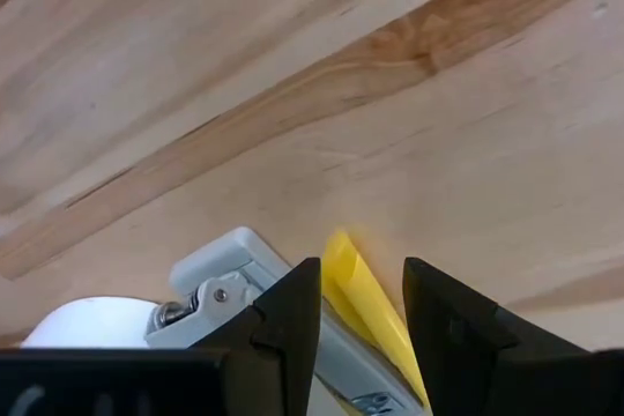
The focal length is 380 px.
How far should I advance the hand so its fingertips are level with the point at <355, 288>? I'd say 0.8 cm.
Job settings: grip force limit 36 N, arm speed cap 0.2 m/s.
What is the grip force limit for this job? The grip force limit is 36 N.
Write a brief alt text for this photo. Black gripper over yellow and grey objects on wood
How much should the claw move across and up or down to aim at the point at <355, 288>? Correction is 0.3 cm left and 0.9 cm down.
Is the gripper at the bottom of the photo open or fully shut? The gripper is open, with a gap between its two fingers.
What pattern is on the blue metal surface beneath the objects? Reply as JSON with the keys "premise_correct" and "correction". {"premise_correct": false, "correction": "The surface is light brown wood with visible grain, not blue metal."}
